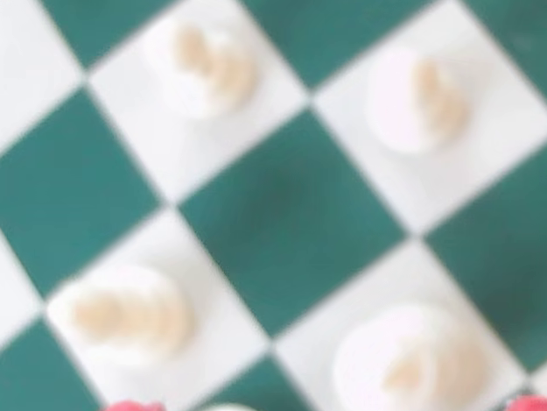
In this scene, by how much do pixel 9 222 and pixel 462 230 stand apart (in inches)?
4.05

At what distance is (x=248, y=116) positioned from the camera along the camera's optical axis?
0.766 feet

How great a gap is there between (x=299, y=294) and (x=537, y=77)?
0.221 ft

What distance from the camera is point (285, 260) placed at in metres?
0.227

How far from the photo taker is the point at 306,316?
22.4 centimetres

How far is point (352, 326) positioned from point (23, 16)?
109 mm

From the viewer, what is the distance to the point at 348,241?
22.4cm

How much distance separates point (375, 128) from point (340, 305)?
0.124 feet

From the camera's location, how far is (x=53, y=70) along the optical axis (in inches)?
9.70

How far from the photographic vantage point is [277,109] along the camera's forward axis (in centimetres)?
23.2

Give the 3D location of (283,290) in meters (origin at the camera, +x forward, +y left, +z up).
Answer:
(0.226, -0.002, -0.018)

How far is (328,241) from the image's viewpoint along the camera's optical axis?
22.5cm

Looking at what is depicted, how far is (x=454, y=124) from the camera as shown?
0.218 m

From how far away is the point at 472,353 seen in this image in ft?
0.700

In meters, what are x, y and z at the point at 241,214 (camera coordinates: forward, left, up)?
(0.230, 0.007, -0.002)

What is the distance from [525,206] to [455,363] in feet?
0.116

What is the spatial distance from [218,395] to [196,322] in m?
0.016

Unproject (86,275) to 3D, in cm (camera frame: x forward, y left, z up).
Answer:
(23.6, 4.2, -1.5)
